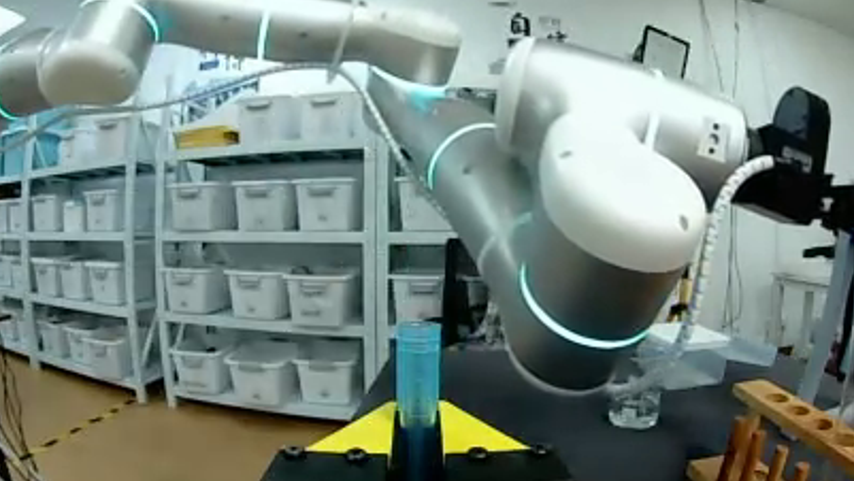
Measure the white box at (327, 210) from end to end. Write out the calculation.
True span ≈ 23.7 cm
Edges: (327, 177), (327, 230)
Apparent span = 230 − 177 = 53 px
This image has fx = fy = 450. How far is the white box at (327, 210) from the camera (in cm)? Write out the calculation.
Depth = focal length × true span / apparent span = 450 × 23.7 / 53 = 201.2 cm
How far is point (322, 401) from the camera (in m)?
2.000
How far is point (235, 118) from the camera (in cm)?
208.7
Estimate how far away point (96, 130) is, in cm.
206.8
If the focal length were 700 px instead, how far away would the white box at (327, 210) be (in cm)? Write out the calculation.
Depth = focal length × true span / apparent span = 700 × 23.7 / 53 = 313.0 cm
